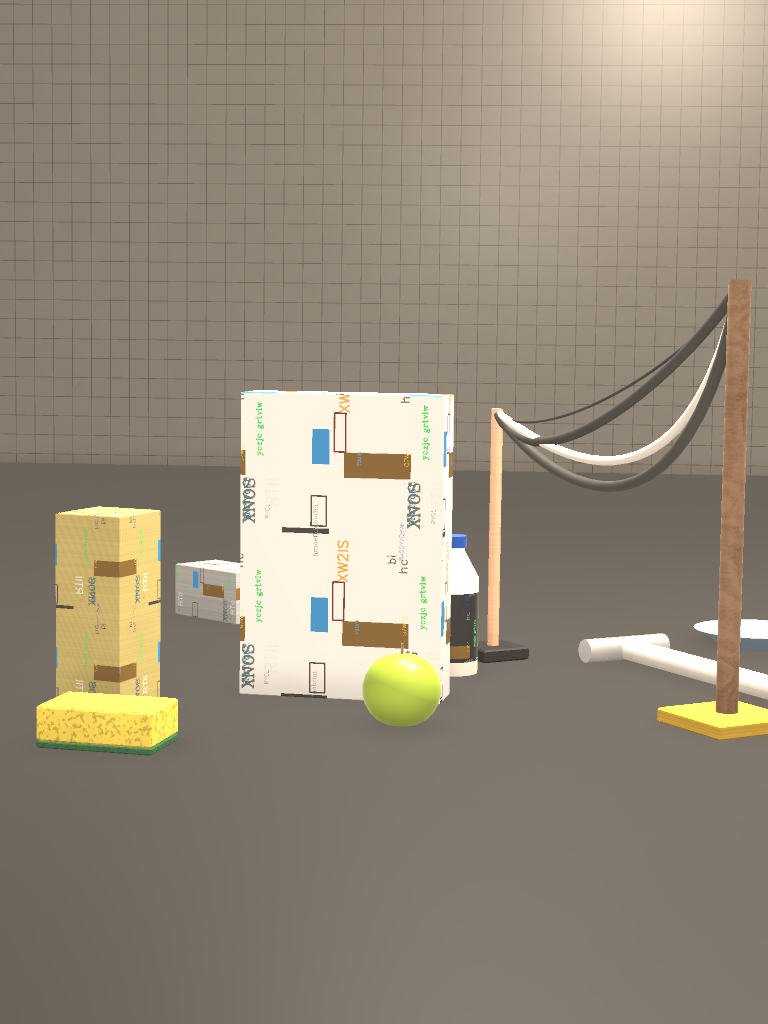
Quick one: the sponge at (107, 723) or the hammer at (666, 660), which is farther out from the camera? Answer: The hammer
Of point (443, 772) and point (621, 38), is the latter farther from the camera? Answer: Yes
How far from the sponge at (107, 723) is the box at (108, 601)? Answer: 0.4 feet
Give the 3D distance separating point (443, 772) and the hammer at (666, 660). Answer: 1.8 feet
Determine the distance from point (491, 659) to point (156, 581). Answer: 1.6 feet
